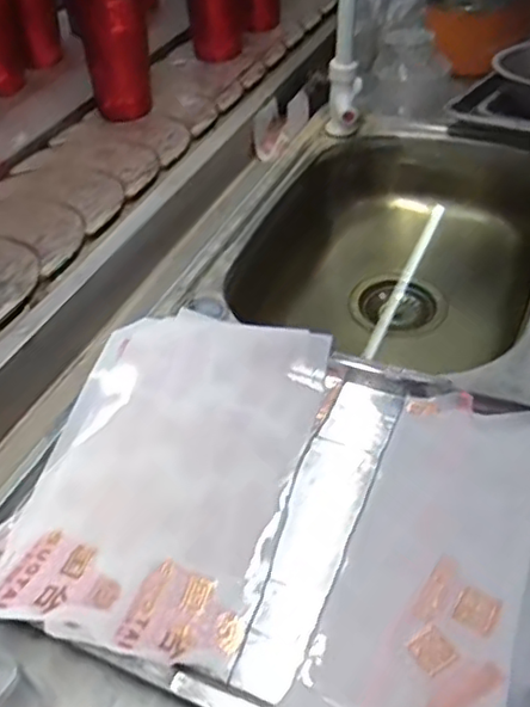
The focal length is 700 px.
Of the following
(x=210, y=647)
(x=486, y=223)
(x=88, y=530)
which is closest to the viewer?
(x=210, y=647)

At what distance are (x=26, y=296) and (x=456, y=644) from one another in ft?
1.516

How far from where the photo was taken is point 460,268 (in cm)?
81.0

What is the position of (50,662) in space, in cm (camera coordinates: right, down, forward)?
(-12.9, 18.5, 42.5)

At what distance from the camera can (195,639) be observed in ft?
1.406

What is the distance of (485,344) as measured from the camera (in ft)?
2.702

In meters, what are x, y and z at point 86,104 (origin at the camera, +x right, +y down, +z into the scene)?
(-0.234, -0.326, 0.897)

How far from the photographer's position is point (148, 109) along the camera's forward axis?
3.004 ft

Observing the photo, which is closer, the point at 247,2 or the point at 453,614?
the point at 453,614

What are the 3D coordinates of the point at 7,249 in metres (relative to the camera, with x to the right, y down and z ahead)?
(-0.263, -0.107, 0.702)

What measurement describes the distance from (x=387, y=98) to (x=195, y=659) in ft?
2.541

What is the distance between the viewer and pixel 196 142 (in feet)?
2.817

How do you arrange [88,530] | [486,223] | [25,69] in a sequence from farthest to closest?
[25,69]
[486,223]
[88,530]

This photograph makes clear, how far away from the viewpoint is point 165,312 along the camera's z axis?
64.7 cm

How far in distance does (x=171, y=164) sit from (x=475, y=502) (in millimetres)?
526

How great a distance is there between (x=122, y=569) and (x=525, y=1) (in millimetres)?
895

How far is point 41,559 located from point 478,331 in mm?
551

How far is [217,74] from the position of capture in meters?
0.984

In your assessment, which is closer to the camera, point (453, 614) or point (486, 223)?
point (453, 614)

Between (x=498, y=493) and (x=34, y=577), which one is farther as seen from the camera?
(x=498, y=493)

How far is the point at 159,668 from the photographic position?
1.332 feet

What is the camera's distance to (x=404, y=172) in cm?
95.2

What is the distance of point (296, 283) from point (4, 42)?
0.546 m
